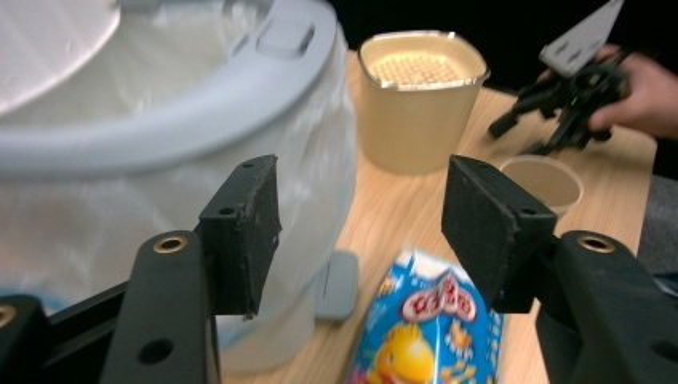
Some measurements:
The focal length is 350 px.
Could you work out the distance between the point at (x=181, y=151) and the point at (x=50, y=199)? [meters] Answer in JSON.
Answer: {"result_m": 0.049}
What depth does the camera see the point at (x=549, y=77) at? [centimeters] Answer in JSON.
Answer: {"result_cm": 42.8}
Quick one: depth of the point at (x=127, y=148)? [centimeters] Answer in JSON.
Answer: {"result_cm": 11.1}
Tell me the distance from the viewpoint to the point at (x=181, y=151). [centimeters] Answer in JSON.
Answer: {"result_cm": 11.4}
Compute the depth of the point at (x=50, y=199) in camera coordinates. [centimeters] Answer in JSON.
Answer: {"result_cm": 11.7}
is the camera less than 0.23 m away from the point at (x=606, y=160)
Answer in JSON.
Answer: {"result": false}
